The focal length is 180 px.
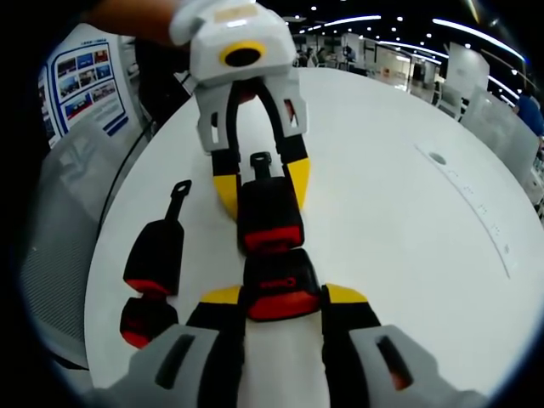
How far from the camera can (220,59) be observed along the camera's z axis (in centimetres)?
7.8

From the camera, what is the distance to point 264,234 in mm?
128

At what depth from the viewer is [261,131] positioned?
0.305 metres

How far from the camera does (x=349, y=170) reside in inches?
8.36

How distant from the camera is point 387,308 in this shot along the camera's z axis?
0.105 m

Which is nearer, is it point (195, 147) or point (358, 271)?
point (358, 271)

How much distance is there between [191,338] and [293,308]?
69 millimetres

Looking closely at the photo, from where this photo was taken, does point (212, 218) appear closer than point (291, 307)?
No

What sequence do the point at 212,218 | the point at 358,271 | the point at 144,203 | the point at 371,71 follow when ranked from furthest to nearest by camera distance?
the point at 371,71 > the point at 144,203 > the point at 212,218 > the point at 358,271

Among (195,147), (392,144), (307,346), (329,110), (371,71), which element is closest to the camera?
(307,346)

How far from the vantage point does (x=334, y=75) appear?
85.4 centimetres

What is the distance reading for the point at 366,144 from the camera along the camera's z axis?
254 millimetres

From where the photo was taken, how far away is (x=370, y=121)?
0.320 meters

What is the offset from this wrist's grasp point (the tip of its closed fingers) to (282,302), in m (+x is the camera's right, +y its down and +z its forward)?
(-0.001, -0.003, -0.024)

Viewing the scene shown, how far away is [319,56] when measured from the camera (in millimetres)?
3732

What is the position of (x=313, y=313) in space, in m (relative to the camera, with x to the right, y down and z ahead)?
(0.025, 0.076, 0.113)

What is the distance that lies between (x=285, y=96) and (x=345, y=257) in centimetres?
14.4

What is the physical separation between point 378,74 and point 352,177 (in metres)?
5.724

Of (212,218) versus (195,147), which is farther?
(195,147)

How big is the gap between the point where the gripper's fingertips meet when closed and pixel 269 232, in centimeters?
4.6

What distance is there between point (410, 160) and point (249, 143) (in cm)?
26.8

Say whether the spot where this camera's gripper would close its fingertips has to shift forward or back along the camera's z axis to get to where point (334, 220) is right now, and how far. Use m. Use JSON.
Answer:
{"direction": "forward", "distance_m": 0.040}

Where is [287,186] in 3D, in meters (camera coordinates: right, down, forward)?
(0.008, -0.020, 0.159)

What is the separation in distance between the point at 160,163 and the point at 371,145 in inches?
14.71

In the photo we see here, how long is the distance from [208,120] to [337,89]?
0.612 metres

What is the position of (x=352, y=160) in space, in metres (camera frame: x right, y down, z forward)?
(0.102, -0.067, 0.227)

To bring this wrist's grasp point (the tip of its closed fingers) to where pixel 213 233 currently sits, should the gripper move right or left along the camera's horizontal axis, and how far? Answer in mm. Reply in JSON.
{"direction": "left", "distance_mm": 67}
